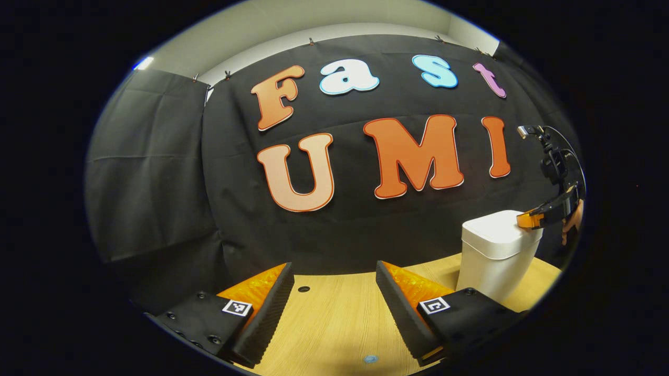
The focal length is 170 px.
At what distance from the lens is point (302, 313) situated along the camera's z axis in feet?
1.329

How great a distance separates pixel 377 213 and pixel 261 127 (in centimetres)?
63.3

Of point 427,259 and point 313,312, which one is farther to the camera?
point 427,259

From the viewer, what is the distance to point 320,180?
2.056 ft

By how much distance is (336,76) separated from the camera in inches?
22.03

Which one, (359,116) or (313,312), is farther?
(359,116)

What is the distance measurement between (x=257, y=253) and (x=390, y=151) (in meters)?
0.769

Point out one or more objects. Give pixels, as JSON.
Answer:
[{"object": "white garbage bin", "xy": [494, 261]}, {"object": "desktop", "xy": [334, 324]}]

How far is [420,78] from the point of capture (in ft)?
1.596

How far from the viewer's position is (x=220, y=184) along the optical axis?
0.659 metres

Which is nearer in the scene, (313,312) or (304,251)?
(313,312)

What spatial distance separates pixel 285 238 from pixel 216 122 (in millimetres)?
781

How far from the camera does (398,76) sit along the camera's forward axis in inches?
20.32

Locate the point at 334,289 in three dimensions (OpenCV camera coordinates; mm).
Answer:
(1, 454, 553)

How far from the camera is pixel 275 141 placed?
655 millimetres

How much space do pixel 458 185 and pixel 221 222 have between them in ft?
3.461

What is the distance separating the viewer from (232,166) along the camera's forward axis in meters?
0.663

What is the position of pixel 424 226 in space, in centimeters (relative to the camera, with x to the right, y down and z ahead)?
(34.8, 16.7, 57.2)
